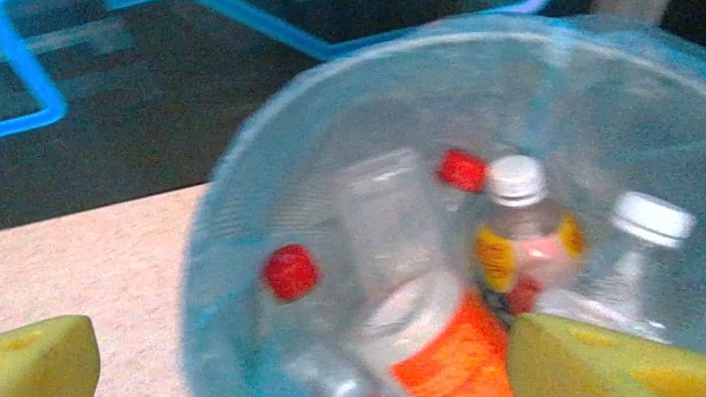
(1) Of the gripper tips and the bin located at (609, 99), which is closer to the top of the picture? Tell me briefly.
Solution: The bin located at (609, 99) is nearer the top of the picture than the gripper tips.
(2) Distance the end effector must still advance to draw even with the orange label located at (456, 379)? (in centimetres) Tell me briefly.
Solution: Around 8.4 centimetres to go.
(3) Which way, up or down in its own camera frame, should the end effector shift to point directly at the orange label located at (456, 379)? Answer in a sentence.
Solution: It's down.
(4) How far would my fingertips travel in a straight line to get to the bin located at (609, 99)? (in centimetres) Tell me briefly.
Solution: Close to 25.1 centimetres.
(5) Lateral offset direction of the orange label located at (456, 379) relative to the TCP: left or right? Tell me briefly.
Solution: Right, as far as I can tell.
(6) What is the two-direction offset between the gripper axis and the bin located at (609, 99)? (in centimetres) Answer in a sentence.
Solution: Move the gripper 16.4 centimetres to the right and 2.5 centimetres down.
